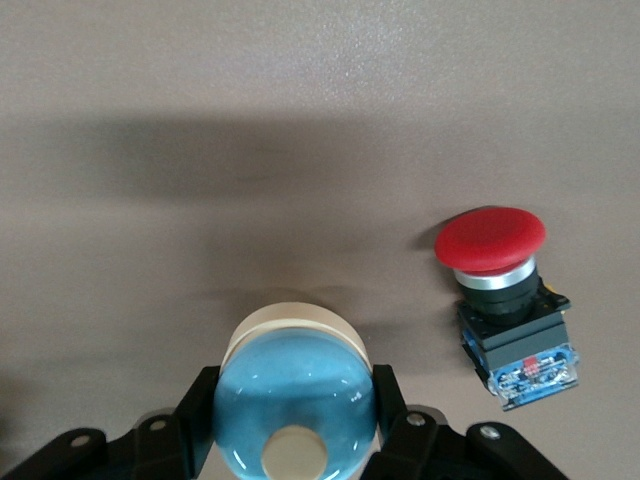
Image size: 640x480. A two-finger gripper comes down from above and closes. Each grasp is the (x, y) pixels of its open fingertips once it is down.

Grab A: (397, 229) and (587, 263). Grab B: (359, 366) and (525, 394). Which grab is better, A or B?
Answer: A

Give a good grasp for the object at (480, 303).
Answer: [[430, 323], [570, 269]]

